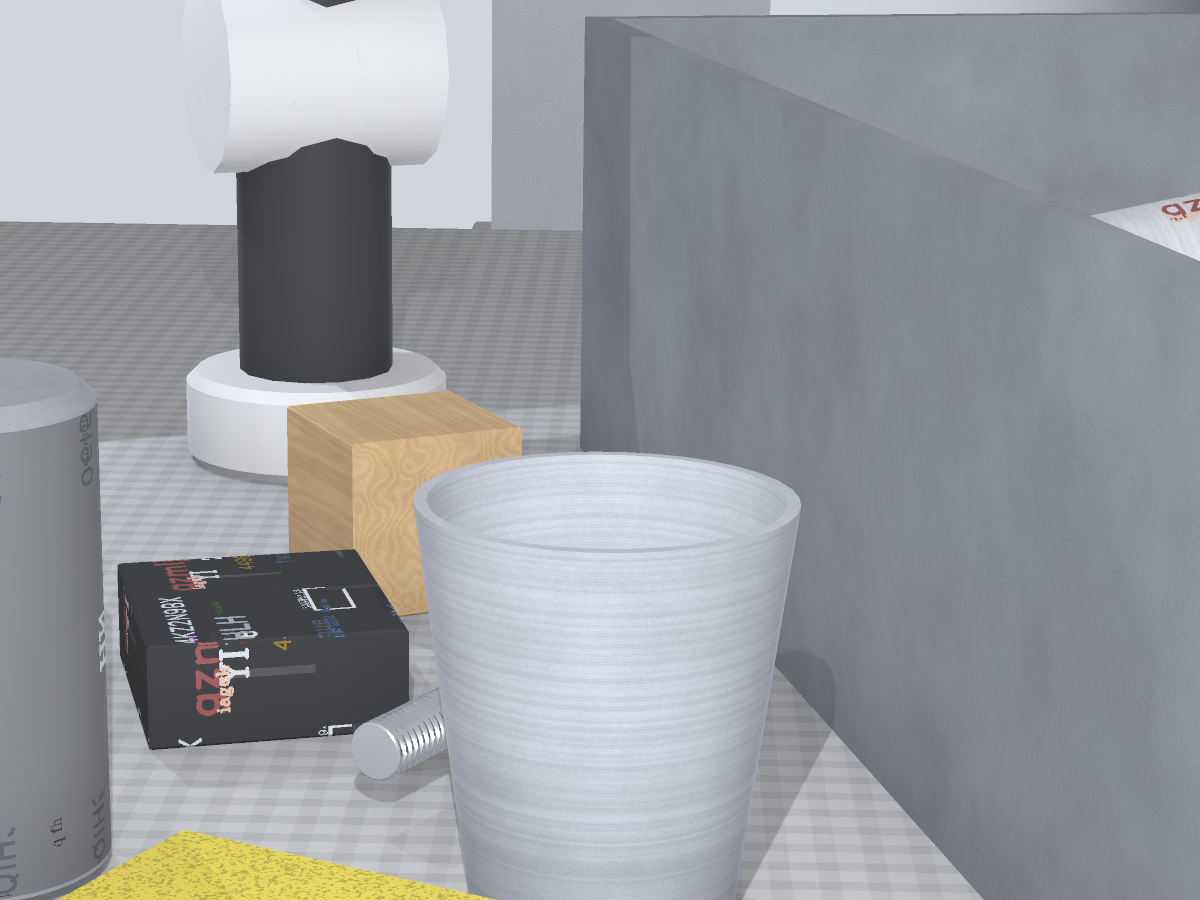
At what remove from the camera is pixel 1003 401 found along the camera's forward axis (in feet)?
2.108

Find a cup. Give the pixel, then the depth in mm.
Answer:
[604,666], 604 mm

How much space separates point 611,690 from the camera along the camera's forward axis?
1.987 feet

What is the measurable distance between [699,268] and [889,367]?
195mm

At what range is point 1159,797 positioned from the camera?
1.855 ft

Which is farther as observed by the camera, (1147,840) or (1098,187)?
(1098,187)

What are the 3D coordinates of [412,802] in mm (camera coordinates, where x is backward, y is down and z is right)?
(-727, 92, -49)

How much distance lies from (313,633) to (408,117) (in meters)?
0.317

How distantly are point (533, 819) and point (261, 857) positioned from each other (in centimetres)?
6.1

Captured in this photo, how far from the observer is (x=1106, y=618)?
1.930ft

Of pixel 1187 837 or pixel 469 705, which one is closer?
pixel 1187 837

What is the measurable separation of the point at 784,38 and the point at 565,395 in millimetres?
201

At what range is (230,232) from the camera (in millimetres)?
1584

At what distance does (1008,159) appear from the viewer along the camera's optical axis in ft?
3.620

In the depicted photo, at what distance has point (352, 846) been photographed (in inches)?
27.43

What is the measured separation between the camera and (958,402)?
67.2 centimetres

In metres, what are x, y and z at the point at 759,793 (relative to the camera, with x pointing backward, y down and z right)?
(-0.736, 0.091, 0.042)
